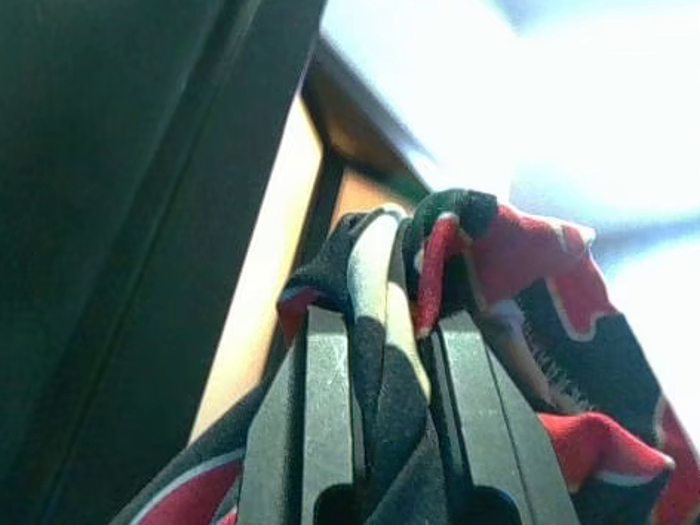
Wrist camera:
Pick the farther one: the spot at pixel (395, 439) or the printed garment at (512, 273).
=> the printed garment at (512, 273)
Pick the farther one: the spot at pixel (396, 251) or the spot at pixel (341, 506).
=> the spot at pixel (396, 251)
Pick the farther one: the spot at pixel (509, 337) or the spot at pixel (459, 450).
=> the spot at pixel (509, 337)
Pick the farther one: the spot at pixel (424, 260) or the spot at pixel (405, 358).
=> the spot at pixel (424, 260)
